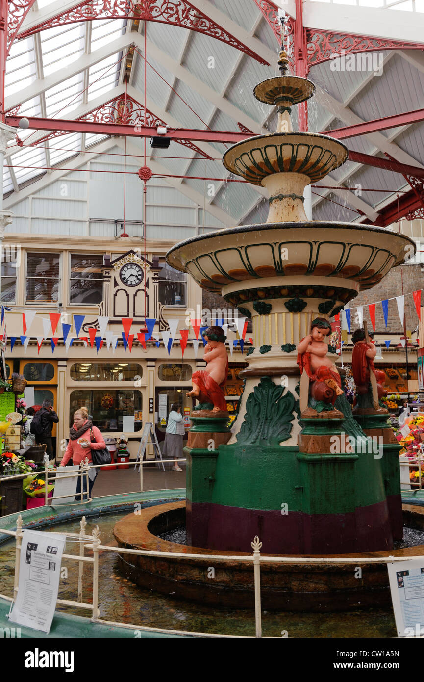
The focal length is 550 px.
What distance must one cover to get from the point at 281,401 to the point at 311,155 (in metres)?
2.16

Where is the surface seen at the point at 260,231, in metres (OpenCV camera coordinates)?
(0.36, -0.82, 4.11)

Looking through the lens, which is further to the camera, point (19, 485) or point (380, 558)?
point (19, 485)

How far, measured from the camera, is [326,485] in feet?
12.8

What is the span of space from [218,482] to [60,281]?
15778 mm

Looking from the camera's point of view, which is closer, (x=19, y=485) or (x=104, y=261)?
(x=19, y=485)

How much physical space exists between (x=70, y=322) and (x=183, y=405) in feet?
15.2

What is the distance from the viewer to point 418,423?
11492 mm

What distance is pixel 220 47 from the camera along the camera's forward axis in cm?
1526

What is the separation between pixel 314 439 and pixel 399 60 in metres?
11.2

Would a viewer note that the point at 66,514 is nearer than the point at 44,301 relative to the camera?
Yes

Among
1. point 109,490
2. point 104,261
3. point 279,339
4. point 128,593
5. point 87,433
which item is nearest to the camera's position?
point 128,593

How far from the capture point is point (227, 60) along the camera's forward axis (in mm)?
15375

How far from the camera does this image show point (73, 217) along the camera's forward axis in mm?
21656

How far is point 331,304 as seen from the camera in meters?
4.67

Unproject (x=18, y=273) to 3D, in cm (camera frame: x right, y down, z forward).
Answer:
(-666, -232, 1888)

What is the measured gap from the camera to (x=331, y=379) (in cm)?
406

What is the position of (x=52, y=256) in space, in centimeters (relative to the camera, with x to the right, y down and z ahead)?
(-562, -295, 1930)

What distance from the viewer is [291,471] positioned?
4105mm

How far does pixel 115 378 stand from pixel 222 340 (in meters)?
13.5

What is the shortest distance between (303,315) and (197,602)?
234 centimetres

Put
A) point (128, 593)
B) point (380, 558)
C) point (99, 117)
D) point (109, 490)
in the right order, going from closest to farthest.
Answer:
1. point (380, 558)
2. point (128, 593)
3. point (109, 490)
4. point (99, 117)

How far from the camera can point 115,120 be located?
2167cm
